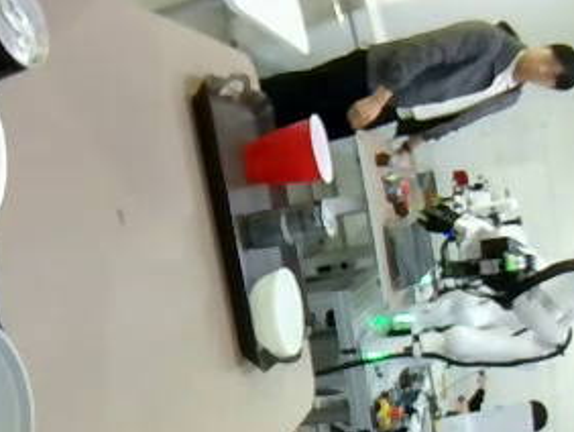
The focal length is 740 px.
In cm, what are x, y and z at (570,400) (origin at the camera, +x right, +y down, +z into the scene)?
(188.3, 112.1, 449.3)

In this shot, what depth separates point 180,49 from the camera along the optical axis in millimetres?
945

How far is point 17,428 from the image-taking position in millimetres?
401

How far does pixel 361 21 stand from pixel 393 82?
6.238 feet

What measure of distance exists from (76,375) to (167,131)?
0.369 meters

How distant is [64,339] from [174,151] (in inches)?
13.59

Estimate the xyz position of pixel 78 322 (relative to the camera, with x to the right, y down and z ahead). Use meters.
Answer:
(-0.172, 0.087, 0.588)

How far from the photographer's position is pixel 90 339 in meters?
0.600

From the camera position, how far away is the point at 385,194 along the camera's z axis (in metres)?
2.582

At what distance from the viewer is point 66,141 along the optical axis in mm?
637

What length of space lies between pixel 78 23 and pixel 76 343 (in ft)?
1.075

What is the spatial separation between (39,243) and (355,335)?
231.8 centimetres

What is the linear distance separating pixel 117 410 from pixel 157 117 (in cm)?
35.8

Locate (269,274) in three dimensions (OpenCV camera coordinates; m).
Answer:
(-0.024, 0.081, 1.037)

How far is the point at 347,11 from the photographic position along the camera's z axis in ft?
13.664

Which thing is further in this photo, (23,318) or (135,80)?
(135,80)

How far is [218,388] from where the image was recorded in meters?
0.843

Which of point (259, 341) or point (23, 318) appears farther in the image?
point (259, 341)

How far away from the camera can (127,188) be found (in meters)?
0.725

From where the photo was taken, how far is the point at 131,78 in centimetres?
78.8
